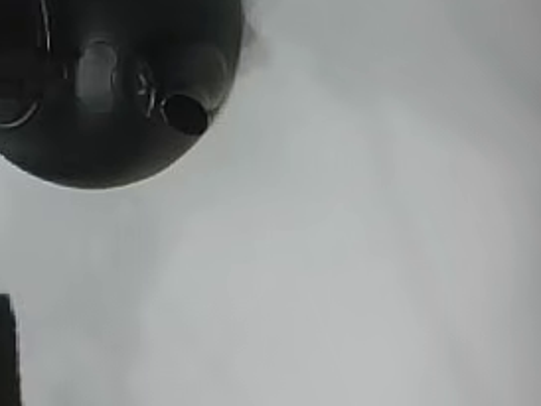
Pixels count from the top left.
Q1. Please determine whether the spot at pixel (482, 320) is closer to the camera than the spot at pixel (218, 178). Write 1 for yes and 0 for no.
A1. 1

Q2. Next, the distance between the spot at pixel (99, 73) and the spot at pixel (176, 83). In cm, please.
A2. Roughly 3.8 cm.

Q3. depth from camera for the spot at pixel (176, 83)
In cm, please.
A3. Roughly 34.4 cm.

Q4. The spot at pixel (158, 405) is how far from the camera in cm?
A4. Roughly 45.1 cm.

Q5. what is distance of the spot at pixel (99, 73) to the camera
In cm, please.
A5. Roughly 36.6 cm.

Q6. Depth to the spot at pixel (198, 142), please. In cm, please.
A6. Roughly 41.9 cm.

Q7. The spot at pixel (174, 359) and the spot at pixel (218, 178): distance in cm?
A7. Roughly 8.5 cm.

